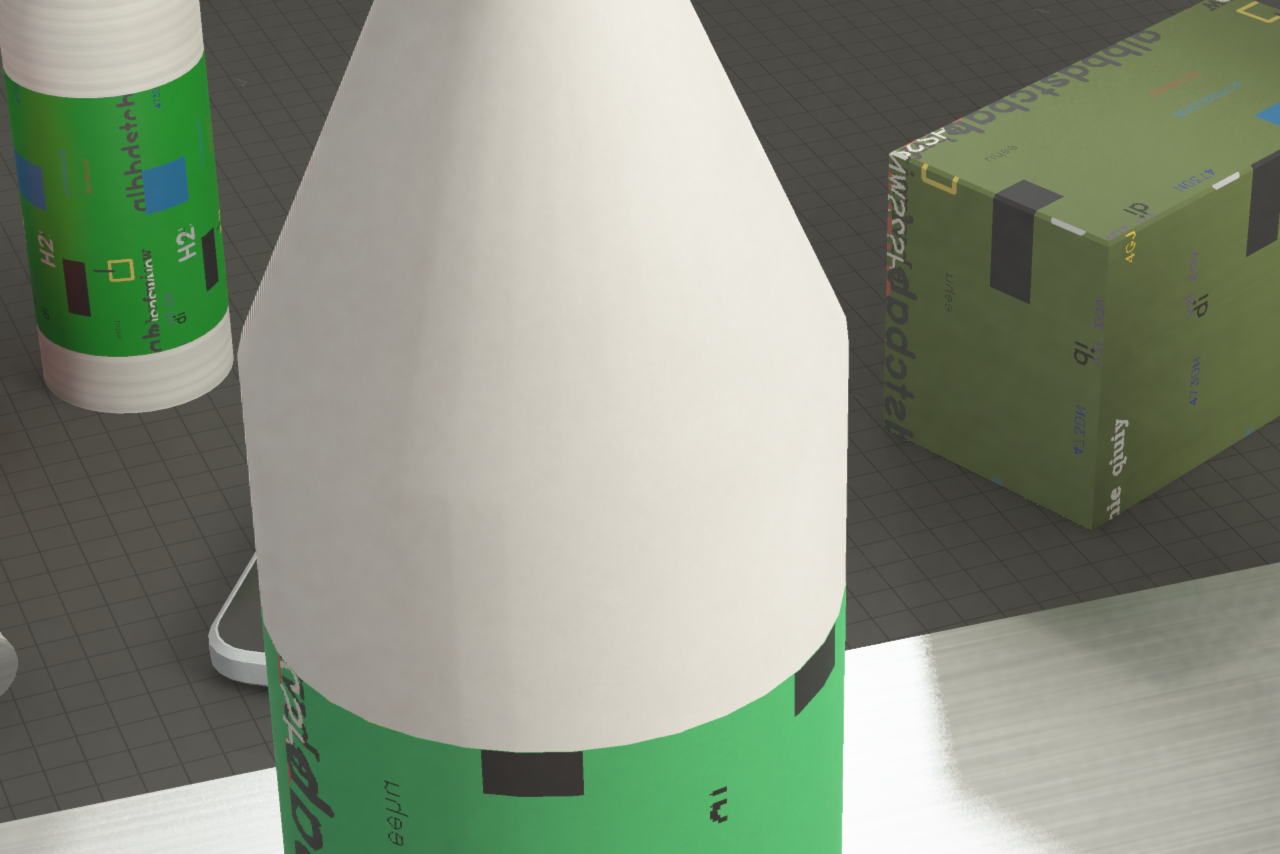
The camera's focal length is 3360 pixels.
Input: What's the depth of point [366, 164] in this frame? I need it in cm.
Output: 38.9
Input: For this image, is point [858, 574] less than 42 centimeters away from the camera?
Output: No
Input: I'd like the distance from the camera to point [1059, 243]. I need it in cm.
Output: 69.2
